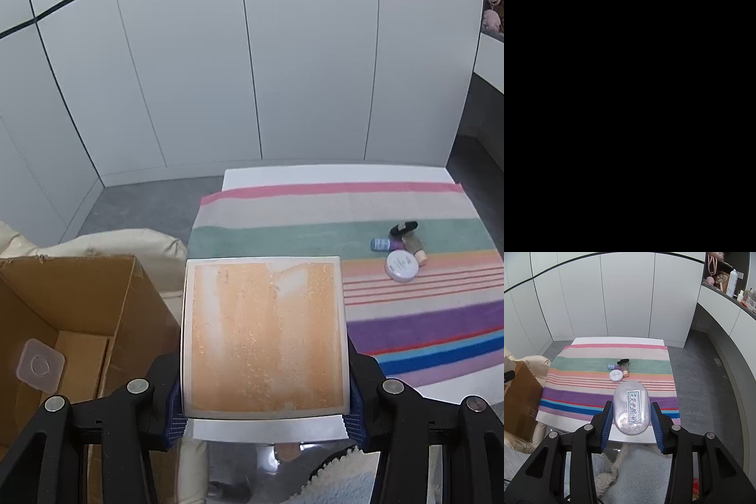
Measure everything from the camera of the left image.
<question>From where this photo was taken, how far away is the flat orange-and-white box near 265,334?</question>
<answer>8.5 centimetres</answer>
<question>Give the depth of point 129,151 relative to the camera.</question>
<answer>131.6 centimetres</answer>
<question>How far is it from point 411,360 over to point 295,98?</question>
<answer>104.3 centimetres</answer>
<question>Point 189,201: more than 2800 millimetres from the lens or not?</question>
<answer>no</answer>
